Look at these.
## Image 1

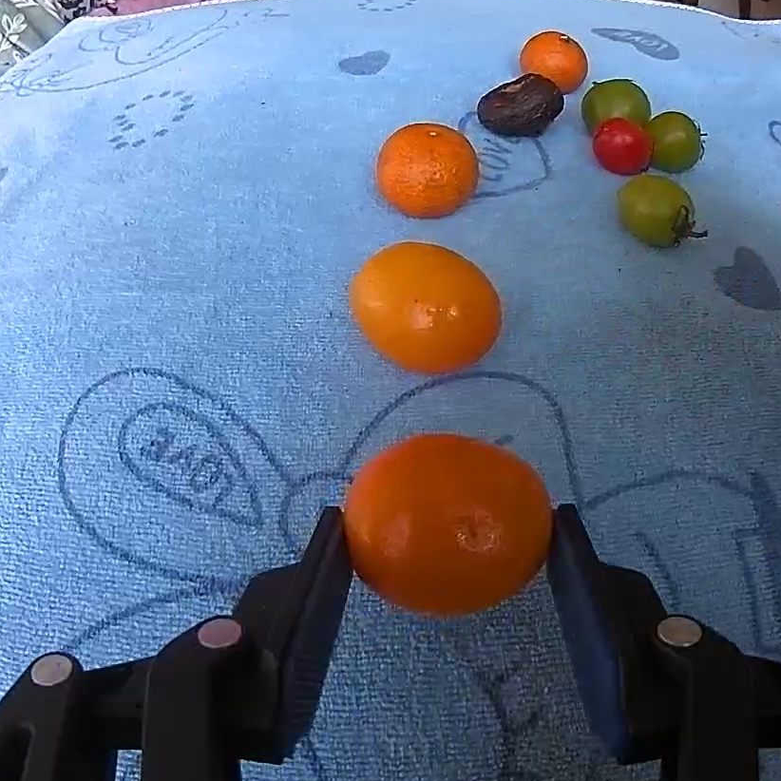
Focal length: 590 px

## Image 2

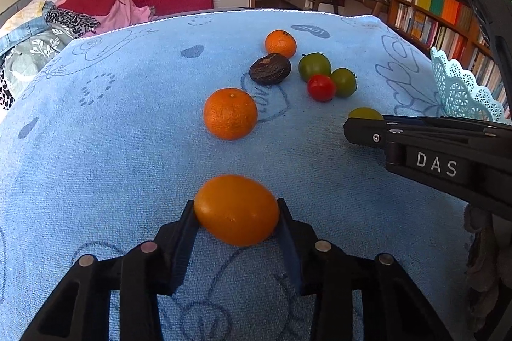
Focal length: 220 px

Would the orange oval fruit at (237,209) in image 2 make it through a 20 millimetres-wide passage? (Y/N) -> N
